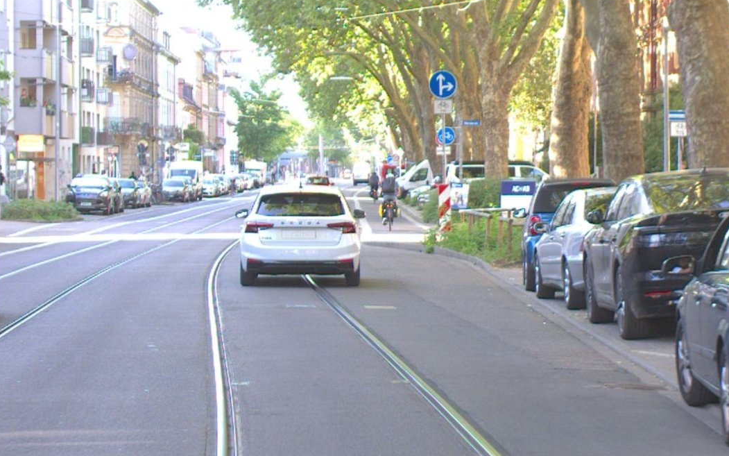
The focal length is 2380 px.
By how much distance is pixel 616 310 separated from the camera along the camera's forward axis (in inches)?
991

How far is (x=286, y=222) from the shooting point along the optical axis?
3280 cm

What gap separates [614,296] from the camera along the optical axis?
82.6ft

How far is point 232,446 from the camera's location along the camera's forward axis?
13.9 metres

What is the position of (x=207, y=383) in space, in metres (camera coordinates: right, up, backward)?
(-1.18, -1.16, -17.86)

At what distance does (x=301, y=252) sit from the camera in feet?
107

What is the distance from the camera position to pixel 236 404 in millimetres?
16352

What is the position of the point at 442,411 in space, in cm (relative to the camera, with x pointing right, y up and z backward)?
(52, -122, -1590)

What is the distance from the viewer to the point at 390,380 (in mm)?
18123

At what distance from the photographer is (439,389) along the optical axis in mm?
17736

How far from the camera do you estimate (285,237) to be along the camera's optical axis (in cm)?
3282

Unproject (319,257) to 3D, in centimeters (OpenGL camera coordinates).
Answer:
(-61, -40, -3258)
